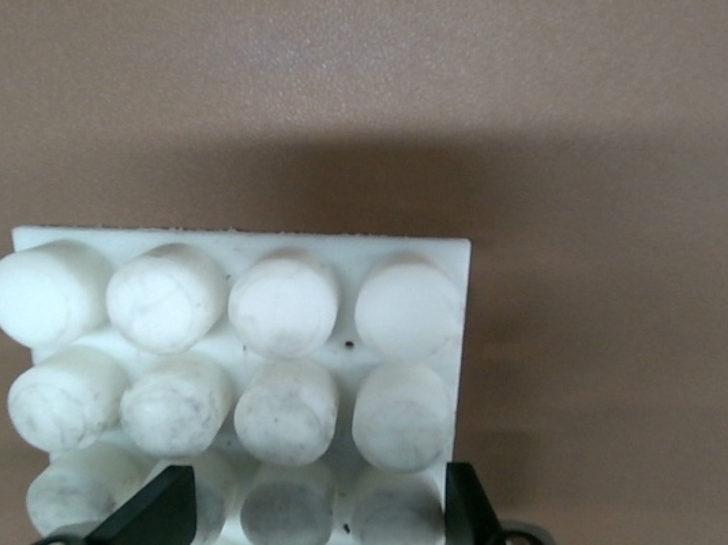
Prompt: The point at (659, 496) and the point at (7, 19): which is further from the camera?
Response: The point at (659, 496) sits farther back.

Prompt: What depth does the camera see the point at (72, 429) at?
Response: The camera is 13.7 centimetres from the point at (72, 429).

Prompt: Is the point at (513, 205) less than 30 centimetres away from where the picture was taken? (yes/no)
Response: yes

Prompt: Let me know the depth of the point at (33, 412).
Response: Around 13.5 centimetres.

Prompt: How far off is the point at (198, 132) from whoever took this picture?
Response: Roughly 14.2 centimetres from the viewpoint.

